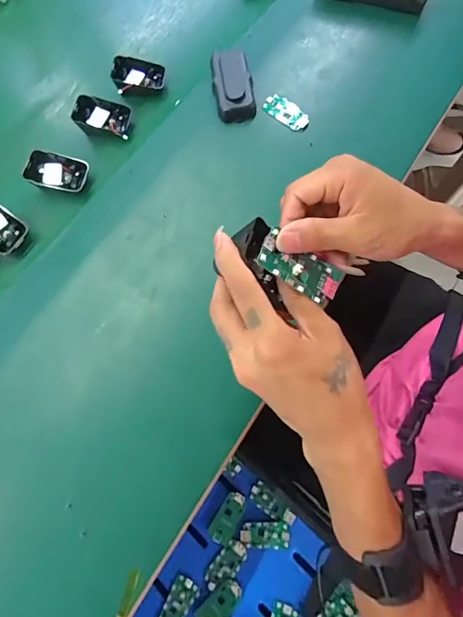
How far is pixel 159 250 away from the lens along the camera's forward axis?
45.3 cm

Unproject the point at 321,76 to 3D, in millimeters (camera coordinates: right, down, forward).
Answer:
(124, -320, 485)

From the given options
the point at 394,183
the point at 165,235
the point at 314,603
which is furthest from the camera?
the point at 314,603

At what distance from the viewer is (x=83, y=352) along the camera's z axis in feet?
1.470

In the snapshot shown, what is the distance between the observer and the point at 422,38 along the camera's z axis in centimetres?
51.6

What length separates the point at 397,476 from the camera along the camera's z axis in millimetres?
497

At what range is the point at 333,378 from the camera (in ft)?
0.868

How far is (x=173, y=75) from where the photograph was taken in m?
0.616

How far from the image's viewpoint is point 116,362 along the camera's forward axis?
44.4cm

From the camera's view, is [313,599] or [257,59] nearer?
[257,59]

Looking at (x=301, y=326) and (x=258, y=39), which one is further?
(x=258, y=39)

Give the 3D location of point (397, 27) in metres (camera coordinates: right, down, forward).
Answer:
(0.249, -0.420, 0.509)

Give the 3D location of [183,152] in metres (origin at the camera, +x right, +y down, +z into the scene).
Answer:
(-0.063, -0.206, 0.483)

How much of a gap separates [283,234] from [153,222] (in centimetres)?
24.2

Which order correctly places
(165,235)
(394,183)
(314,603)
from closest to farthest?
(394,183), (165,235), (314,603)

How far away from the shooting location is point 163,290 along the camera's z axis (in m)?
0.450

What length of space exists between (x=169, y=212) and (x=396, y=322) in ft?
1.225

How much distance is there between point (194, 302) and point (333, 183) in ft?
0.782

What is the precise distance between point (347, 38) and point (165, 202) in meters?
0.358

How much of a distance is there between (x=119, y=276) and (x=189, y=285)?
0.081 meters

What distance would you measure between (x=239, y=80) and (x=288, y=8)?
179 millimetres

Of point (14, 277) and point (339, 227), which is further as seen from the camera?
point (14, 277)

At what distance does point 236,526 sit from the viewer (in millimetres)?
618
